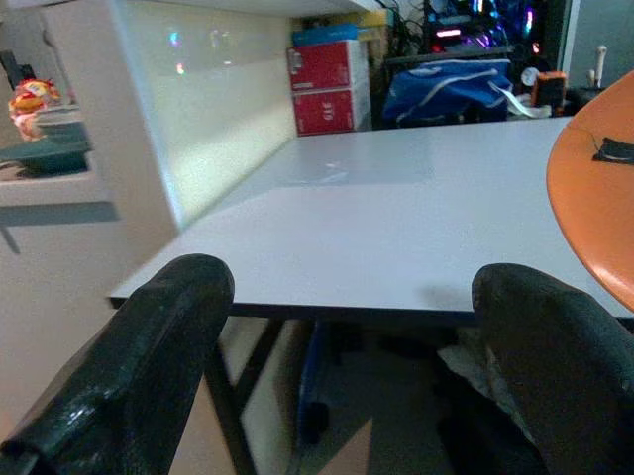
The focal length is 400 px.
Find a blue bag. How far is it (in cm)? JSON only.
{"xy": [441, 88], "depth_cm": 94.4}
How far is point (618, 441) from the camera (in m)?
0.059
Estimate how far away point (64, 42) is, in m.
0.453
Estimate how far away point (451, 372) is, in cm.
92.3
